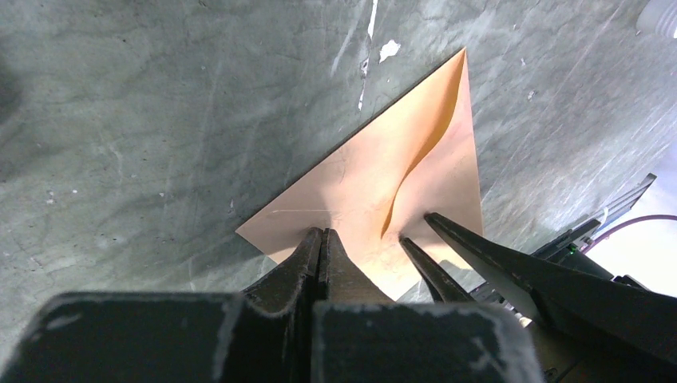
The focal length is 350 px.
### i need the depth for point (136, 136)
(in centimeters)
About 8.8 cm from the camera.

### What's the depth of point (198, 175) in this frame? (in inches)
Point (198, 175) sits about 4.1 in away.

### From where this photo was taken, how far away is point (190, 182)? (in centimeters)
About 10.4 cm from the camera.

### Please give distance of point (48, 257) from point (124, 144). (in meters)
Looks like 0.040 m.

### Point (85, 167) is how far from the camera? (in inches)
Its depth is about 3.4 in.

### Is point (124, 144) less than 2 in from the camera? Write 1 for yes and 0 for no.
0

